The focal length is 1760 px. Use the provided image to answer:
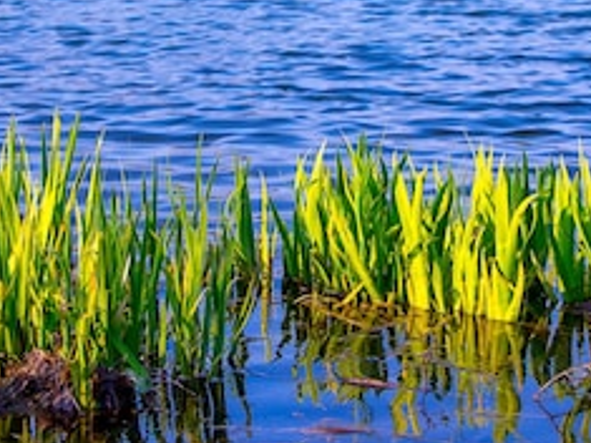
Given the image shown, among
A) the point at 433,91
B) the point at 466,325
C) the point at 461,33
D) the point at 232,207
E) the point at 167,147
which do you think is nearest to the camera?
the point at 466,325

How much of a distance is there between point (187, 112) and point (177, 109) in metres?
0.14

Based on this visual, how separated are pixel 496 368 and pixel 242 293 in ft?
4.51

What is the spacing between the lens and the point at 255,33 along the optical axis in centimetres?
1588

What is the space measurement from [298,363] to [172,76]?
26.5 ft

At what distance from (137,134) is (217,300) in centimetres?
621

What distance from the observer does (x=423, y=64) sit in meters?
14.1

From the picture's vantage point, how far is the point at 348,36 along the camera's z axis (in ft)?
51.0

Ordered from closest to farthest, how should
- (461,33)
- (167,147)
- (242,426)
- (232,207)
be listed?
(242,426), (232,207), (167,147), (461,33)

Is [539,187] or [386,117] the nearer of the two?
[539,187]

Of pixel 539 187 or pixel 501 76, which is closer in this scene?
pixel 539 187

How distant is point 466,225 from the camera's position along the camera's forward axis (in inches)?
234

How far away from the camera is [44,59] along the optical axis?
1456 cm

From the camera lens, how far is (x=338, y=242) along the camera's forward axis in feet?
20.7

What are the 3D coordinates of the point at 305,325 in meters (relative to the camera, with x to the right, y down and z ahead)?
(0.04, 0.37, 6.24)

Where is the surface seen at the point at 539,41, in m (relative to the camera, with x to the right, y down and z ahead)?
(2.11, -1.56, 15.22)

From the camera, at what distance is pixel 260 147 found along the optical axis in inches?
425

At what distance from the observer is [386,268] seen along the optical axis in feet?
20.4

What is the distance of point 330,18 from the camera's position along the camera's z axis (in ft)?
54.8

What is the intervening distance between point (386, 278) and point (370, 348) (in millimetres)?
434

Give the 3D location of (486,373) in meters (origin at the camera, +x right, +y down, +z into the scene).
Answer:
(0.61, 0.48, 5.58)

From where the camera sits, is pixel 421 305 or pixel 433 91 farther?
pixel 433 91

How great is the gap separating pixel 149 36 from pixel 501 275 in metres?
10.3
